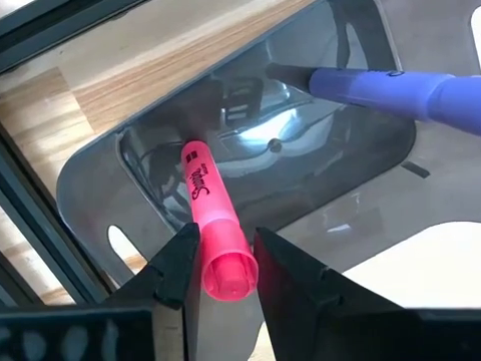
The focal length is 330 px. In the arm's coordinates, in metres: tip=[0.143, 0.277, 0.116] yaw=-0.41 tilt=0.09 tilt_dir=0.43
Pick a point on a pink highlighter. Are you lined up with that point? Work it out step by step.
Pink highlighter: at (229, 264)
Going straight down, the gripper lands at: (232, 240)
Gap right in the image: about -0.002 m
Gap up in the image: about -0.002 m
Image right, in the arm's axes = (cos(yaw), sin(yaw)) = (cos(-0.41), sin(-0.41)) = (0.917, -0.399)
Image up, in the arm's axes = (-sin(yaw), cos(yaw)) = (0.399, 0.917)
Move = gap right * image right + gap up * image up = -0.002 * (0.917, -0.399) + (-0.002) * (0.399, 0.917) = (-0.003, -0.001) m
Goal = tip + move = (0.143, 0.277) + (-0.003, -0.001) = (0.140, 0.276) m
Length of the move = sqrt((-0.003)^2 + (-0.001)^2) = 0.003 m
Lined up (within 0.02 m)? 0.003 < 0.02, so yes
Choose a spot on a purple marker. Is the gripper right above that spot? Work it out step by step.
Purple marker: at (472, 103)
Going straight down, the gripper lands at: (232, 240)
Gap right in the image: about 0.067 m
Gap up in the image: about 0.044 m
Image right, in the arm's axes = (cos(yaw), sin(yaw)) = (cos(-0.41), sin(-0.41)) = (0.917, -0.399)
Image up, in the arm's axes = (-sin(yaw), cos(yaw)) = (0.399, 0.917)
Move = gap right * image right + gap up * image up = 0.067 * (0.917, -0.399) + 0.044 * (0.399, 0.917) = (0.079, 0.014) m
Goal = tip + move = (0.143, 0.277) + (0.079, 0.014) = (0.222, 0.291) m
Length of the move = sqrt(0.079^2 + 0.014^2) = 0.080 m
Lined up (within 0.02 m)? 0.080 >= 0.02, so no
